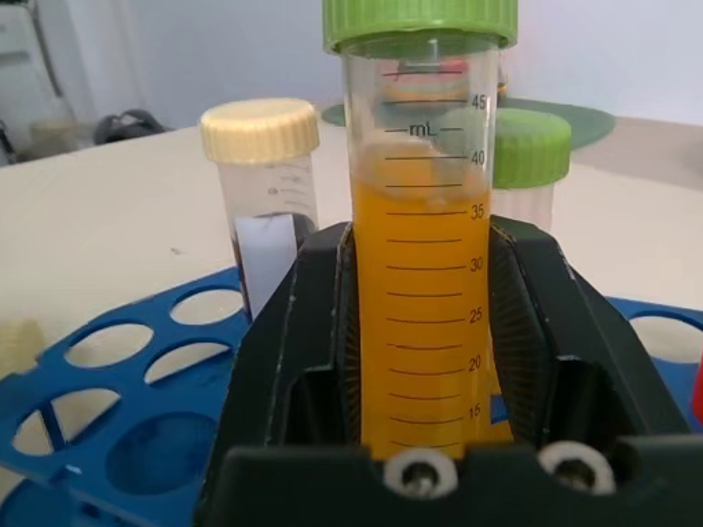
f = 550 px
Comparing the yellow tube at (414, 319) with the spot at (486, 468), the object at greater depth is the yellow tube at (414, 319).
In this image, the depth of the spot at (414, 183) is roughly 86 millimeters.
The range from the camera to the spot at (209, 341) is 177 millimeters.
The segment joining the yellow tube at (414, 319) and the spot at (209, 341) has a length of 102 millimeters.
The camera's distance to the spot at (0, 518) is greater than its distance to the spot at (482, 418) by 62 millimeters.
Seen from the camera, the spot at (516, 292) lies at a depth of 78 millimeters.
